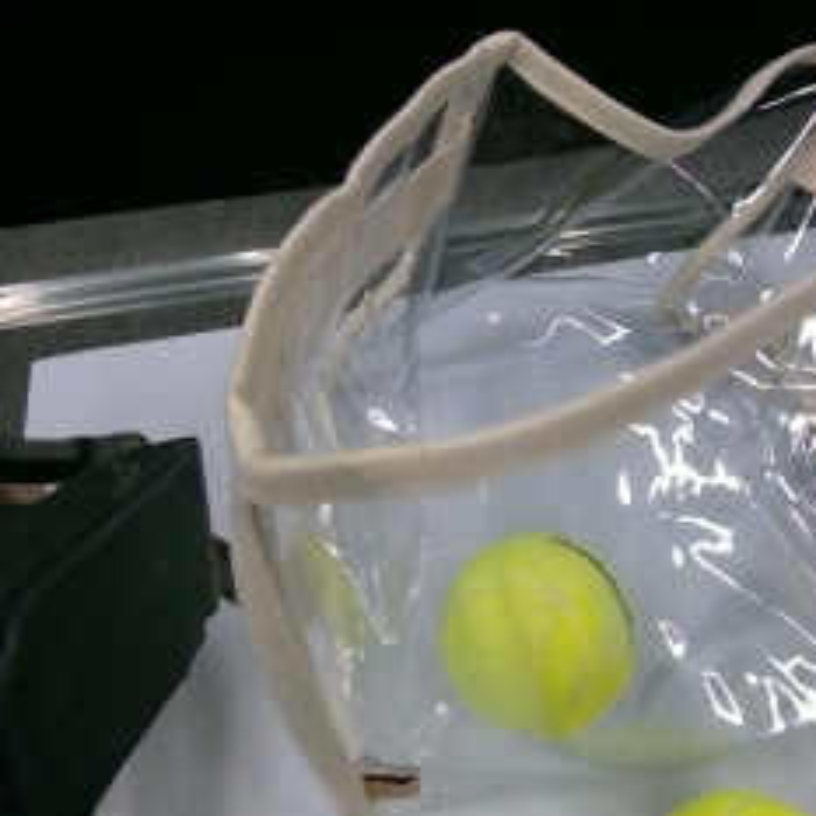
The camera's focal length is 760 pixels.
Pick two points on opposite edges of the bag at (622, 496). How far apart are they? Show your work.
Real span ≈ 24.3 cm
Edges: (613, 773), (635, 112)
Apparent span = √((635 - 613)² + (773 - 112)²) = 661 px
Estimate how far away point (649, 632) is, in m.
0.324
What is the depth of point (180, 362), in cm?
39.7
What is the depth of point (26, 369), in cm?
120.8
